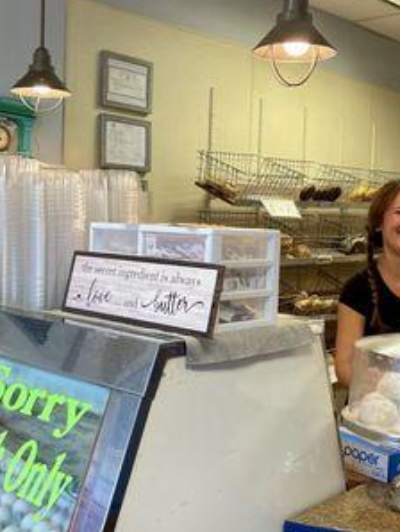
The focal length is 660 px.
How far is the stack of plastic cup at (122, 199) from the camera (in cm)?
151.9
